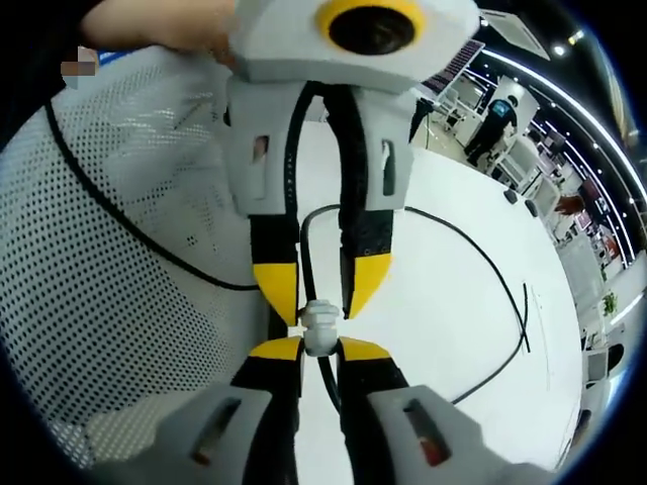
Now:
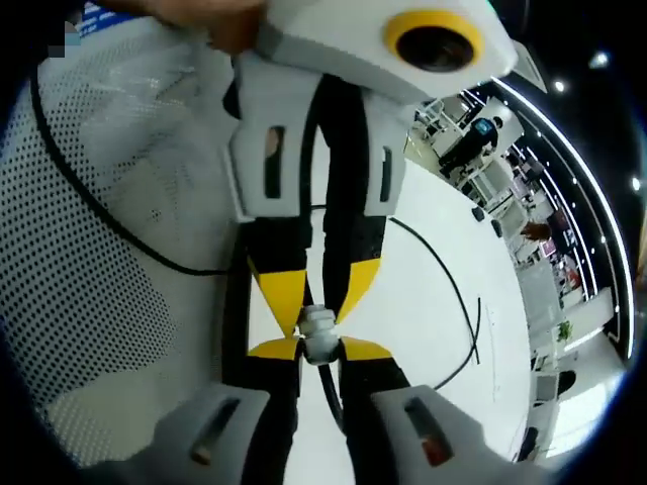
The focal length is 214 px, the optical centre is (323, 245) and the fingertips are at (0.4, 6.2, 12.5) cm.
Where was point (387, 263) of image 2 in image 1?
[424, 258]
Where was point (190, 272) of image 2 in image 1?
[234, 287]
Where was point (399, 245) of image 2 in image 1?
[434, 238]
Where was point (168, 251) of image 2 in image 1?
[209, 268]
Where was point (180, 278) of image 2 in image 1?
[225, 294]
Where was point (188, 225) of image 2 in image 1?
[225, 243]
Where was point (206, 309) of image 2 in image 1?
[252, 323]
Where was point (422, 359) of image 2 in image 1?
[470, 352]
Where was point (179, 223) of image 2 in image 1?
[216, 242]
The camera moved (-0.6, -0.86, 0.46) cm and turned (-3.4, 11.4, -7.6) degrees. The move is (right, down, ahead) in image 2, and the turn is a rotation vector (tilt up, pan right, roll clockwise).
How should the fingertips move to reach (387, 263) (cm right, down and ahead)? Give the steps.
In image 1: (424, 258)
Lens distortion: too large to triangulate
Depth ≈ 31.6 cm
Right of the camera ≈ 9.9 cm
Down from the camera ≈ 2.8 cm
Offset = (right, down, depth) − fingertips = (9.9, 2.8, 31.6) − (0.4, 6.2, 12.5) = (9.5, -3.4, 19.1) cm
Would the fingertips close on that exact spot? no
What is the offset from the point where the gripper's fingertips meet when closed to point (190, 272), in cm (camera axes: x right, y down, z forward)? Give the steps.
In image 1: (234, 287)
Lens distortion: too large to triangulate
Depth ≈ 18.3 cm
Right of the camera ≈ -13.2 cm
Down from the camera ≈ 2.7 cm
Offset = (right, down, depth) − fingertips = (-13.2, 2.7, 18.3) − (0.4, 6.2, 12.5) = (-13.6, -3.5, 5.8) cm
Would the fingertips close on that exact spot? no
